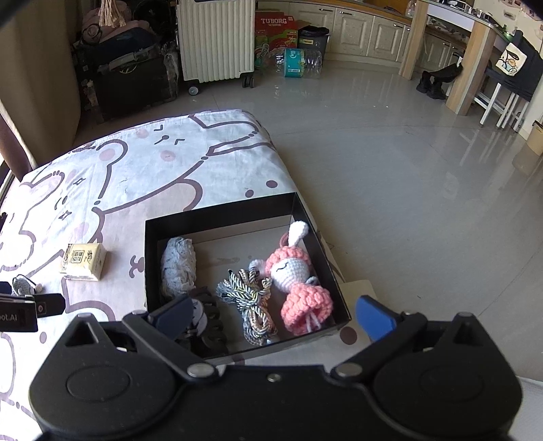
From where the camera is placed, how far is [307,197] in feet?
2.16

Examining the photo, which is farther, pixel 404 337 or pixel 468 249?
pixel 468 249

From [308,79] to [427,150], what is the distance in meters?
0.76

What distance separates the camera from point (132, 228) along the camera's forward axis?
0.36 m

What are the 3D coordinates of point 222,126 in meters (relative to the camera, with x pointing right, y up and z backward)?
(-0.125, 0.254, -0.540)

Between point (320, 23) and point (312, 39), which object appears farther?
point (320, 23)

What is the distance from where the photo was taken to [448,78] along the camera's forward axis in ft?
3.73

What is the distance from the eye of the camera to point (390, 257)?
562mm

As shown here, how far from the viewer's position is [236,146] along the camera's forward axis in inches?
19.24

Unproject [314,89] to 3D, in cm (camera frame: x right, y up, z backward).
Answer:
(19.4, 74.2, -112.2)

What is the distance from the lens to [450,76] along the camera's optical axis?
1109 millimetres

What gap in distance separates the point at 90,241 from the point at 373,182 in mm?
730

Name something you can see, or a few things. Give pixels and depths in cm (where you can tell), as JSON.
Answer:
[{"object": "pink crocheted bunny doll", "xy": [299, 281], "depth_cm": 27.9}, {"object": "cardboard carton", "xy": [276, 30], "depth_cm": 110.7}, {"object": "black box", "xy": [221, 217], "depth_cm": 32.3}, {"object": "pouch", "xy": [23, 286]}, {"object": "tissue pack", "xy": [83, 261], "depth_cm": 28.9}, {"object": "white radiator", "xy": [216, 38], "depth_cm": 85.0}]

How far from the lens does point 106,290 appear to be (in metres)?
0.30

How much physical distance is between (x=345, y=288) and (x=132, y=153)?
1.679ft

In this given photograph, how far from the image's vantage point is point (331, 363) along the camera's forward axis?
0.27 metres

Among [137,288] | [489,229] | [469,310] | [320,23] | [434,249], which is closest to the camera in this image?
[137,288]

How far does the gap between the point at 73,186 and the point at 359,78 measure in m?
1.60
